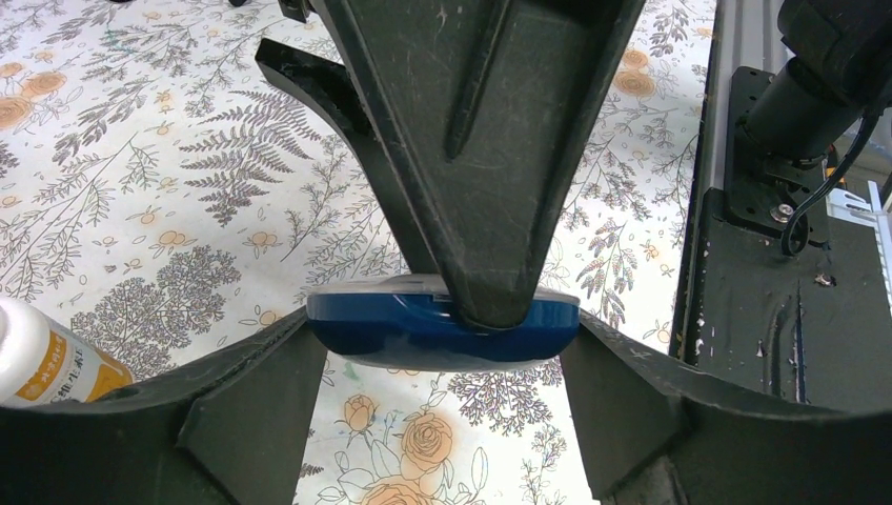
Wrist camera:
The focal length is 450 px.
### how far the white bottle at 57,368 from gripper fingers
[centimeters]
16.6cm

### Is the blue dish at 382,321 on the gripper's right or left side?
Left

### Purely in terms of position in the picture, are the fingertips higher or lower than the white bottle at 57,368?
Higher

